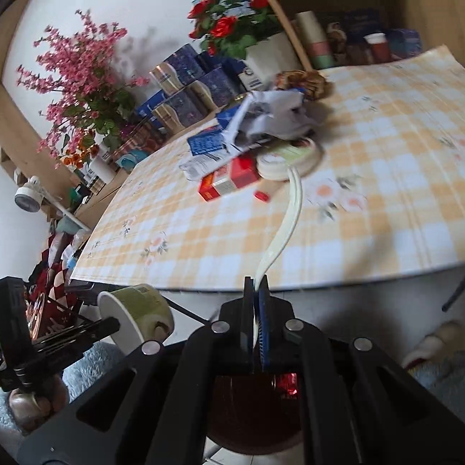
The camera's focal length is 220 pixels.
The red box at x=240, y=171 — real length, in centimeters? 9.4 centimeters.
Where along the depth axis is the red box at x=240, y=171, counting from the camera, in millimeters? 296 millimeters.
